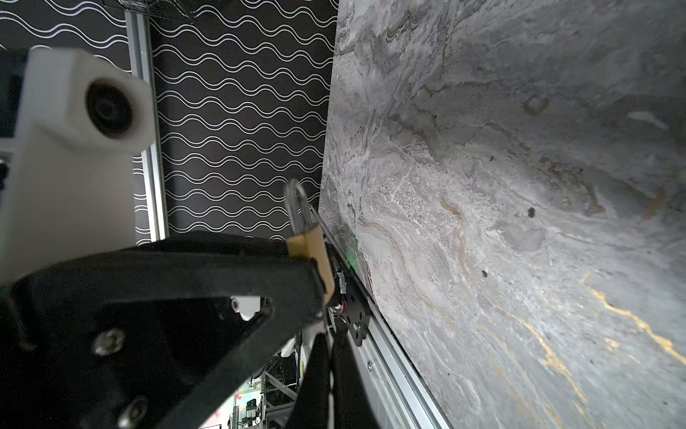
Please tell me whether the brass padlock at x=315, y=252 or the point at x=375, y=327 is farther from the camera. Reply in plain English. Of the brass padlock at x=315, y=252 and the point at x=375, y=327, the one sitting further away is the point at x=375, y=327.
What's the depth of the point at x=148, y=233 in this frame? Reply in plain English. In this image, the depth of the point at x=148, y=233 is roughly 58.4 centimetres.
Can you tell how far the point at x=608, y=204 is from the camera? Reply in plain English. In camera coordinates, the point at x=608, y=204 has a depth of 11.9 centimetres.
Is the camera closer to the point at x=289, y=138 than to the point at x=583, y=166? No
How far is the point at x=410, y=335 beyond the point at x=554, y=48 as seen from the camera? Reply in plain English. The difference in camera distance, the point at x=410, y=335 minus the point at x=554, y=48, is 12.6 centimetres.
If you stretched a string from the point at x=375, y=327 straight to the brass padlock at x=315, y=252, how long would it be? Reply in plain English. The distance from the point at x=375, y=327 to the brass padlock at x=315, y=252 is 30.1 centimetres.
